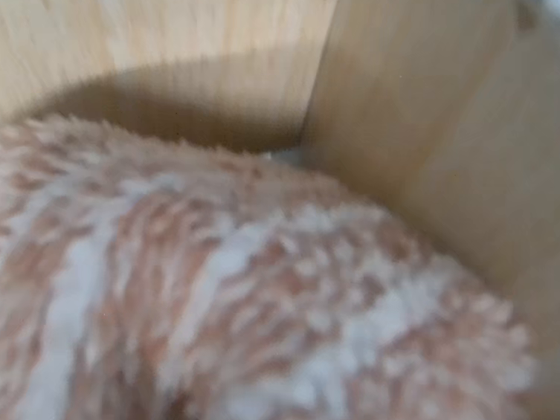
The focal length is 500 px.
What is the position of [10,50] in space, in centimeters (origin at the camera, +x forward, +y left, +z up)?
(7.9, 4.8, 2.6)

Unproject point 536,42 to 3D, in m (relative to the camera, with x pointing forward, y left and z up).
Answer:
(0.063, -0.028, 0.018)

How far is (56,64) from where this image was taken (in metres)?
0.086

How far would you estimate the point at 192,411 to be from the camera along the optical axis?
58mm

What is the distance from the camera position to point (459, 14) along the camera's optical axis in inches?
2.84

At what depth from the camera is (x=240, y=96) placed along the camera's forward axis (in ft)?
0.375

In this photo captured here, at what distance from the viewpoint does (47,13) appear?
7.7cm

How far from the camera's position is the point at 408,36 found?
0.083 metres

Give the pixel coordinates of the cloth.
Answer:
[154,351]

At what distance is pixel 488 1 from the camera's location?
67 millimetres

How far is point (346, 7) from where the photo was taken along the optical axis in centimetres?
9.8
